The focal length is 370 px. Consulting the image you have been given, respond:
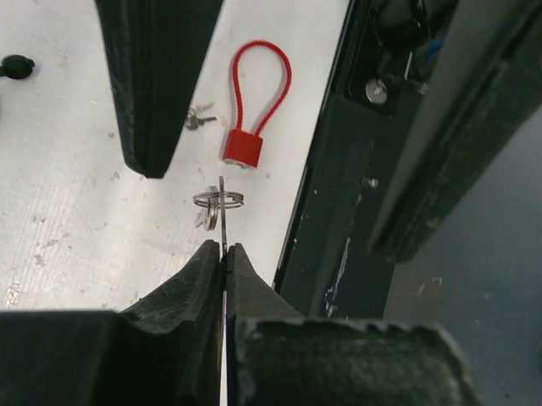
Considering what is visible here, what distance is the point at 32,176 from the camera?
292mm

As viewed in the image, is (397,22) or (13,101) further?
(397,22)

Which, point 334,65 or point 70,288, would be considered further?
point 334,65

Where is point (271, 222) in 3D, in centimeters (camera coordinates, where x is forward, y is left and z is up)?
(38.0, 0.1, -2.1)

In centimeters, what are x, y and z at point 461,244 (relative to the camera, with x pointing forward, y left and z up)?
(48.7, -24.0, -5.2)

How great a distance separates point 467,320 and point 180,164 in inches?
16.13

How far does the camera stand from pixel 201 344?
78 mm

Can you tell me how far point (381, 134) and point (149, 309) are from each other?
16.01 inches

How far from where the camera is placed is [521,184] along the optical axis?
53.9 centimetres

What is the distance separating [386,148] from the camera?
1.449 feet

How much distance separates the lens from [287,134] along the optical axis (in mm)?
394

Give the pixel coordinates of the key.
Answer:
[221,211]

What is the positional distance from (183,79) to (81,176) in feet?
0.837

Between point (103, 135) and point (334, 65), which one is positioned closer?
point (103, 135)

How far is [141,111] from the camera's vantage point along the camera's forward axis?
84 mm

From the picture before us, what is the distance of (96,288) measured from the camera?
0.308m

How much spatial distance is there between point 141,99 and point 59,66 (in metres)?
0.289

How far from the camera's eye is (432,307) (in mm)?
462
